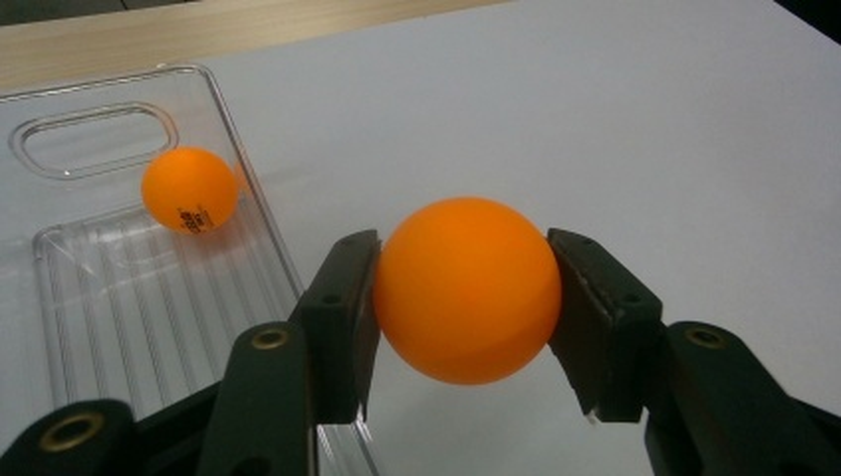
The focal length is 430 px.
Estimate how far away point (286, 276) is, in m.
0.21
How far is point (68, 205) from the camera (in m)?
0.21
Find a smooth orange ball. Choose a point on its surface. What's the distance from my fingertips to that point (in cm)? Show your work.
Where the fingertips would meet: at (457, 266), depth ≈ 11.4 cm
Smooth orange ball: at (469, 274), depth ≈ 6.8 cm
Ahead = object depth − fingertip depth = 6.8 − 11.4 = -4.6 cm
Right of the fingertips ≈ -0.2 cm
Down from the fingertips ≈ -0.2 cm
Distance = √(ahead² + right² + down²) = √((-4.6)² + (-0.2)² + (-0.2)²) = 4.6 cm
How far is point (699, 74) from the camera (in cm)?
37.0
